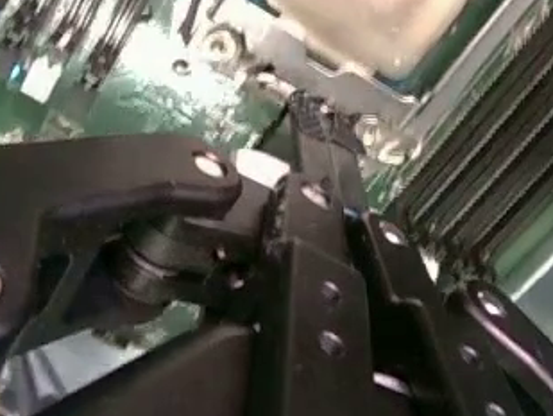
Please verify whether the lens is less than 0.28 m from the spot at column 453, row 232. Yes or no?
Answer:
yes
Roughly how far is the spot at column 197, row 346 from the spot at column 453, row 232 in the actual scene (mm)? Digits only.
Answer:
142
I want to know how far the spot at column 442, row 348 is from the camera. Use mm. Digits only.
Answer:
95
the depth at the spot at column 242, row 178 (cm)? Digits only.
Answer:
13.1
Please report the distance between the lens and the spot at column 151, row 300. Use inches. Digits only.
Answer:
4.3
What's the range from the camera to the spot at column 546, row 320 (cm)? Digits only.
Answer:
20.4
